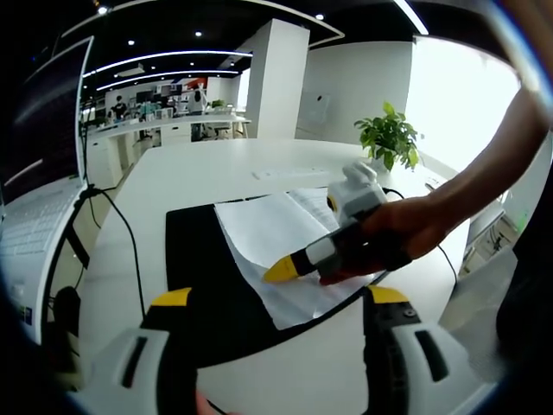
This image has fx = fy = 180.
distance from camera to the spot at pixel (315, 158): 82.9 centimeters
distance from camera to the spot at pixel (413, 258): 16.9 centimeters
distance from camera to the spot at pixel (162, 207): 36.0 centimeters
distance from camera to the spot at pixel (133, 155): 247.0 centimeters
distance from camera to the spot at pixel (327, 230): 35.2 centimeters
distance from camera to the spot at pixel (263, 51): 211.1 centimeters
